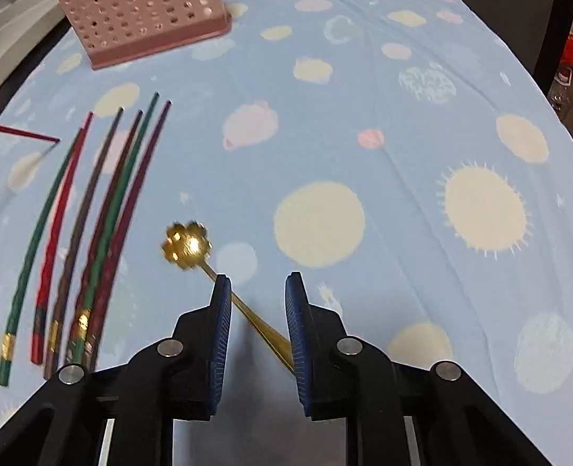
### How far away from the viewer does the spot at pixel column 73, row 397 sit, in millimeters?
56

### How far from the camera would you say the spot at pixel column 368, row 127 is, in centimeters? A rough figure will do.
22

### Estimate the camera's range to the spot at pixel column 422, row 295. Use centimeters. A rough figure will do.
16

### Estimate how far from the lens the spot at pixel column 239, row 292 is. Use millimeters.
169

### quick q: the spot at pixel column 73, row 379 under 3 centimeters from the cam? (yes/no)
No.

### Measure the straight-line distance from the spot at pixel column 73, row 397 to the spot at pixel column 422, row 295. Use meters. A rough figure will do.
0.15

